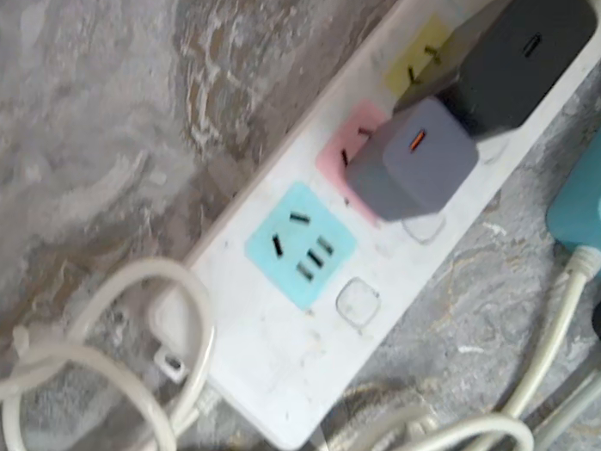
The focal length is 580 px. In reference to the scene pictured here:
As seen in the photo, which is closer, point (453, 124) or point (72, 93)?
point (453, 124)

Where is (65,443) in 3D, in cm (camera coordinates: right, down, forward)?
(-9.6, 8.4, 22.0)

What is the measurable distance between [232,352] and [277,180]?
6.3 centimetres

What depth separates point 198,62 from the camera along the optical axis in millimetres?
252

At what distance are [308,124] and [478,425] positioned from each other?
131 millimetres

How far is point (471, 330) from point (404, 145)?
4.49 inches

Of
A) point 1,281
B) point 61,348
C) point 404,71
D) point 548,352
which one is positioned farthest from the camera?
point 548,352

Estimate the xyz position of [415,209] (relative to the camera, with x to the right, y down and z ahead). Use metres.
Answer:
(0.039, -0.003, 0.209)

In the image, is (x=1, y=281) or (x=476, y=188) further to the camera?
(x=476, y=188)

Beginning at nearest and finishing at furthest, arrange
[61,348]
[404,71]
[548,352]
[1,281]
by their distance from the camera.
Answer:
[61,348], [1,281], [404,71], [548,352]

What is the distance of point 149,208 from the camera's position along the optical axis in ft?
0.786

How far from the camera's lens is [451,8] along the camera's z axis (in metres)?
0.250

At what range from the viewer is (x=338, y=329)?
8.91 inches

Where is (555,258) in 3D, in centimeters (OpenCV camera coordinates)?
(12.3, 1.8, 29.5)

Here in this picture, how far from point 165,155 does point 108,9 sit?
0.058 meters

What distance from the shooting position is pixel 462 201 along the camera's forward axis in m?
0.245

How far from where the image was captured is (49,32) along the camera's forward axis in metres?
0.235

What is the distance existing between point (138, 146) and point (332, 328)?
105 millimetres

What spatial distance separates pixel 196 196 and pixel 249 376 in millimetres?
76

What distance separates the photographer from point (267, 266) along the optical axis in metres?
0.219

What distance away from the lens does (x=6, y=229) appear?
22.2 cm

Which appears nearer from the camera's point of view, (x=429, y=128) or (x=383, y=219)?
(x=429, y=128)

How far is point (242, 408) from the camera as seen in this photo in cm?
21.2
